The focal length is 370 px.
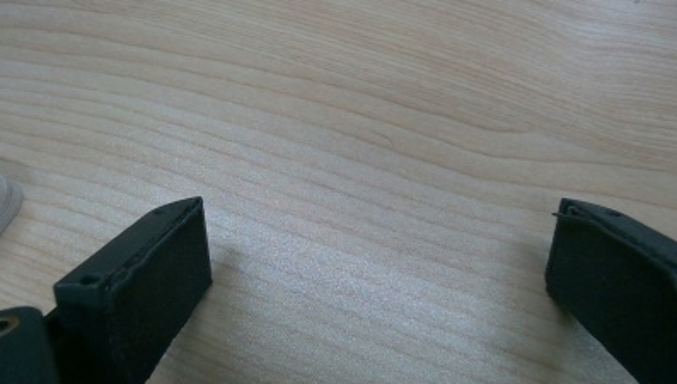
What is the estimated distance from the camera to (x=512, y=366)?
8.8 cm

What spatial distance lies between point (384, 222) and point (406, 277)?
0.64 inches

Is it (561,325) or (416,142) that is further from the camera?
(416,142)

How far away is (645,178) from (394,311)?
0.087 metres

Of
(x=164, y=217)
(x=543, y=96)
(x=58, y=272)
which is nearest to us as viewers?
(x=164, y=217)

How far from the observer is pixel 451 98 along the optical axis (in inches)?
4.89

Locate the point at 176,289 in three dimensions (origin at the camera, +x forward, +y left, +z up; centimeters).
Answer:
(7.3, 3.2, -1.9)

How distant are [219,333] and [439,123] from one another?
0.089 meters

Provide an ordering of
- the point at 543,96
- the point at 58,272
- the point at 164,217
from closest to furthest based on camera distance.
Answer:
the point at 164,217
the point at 58,272
the point at 543,96

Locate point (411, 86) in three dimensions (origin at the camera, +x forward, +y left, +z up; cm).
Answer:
(12.7, -2.5, 3.6)

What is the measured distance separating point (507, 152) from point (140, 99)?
0.401ft

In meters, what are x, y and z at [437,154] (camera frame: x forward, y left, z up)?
(0.114, -0.031, 0.012)

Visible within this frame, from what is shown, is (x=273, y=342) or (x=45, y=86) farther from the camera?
(x=45, y=86)

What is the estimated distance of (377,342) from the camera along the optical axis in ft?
0.298

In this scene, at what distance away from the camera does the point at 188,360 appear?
0.090 m

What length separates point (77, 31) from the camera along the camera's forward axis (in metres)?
0.143

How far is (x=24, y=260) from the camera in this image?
4.02 inches

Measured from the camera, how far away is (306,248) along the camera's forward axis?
0.102 m

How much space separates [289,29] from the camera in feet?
0.461

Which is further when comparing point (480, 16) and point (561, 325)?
point (480, 16)

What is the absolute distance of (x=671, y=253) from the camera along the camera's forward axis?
0.060 m

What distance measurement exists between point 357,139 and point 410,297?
2.00 inches

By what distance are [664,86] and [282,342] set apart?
150mm
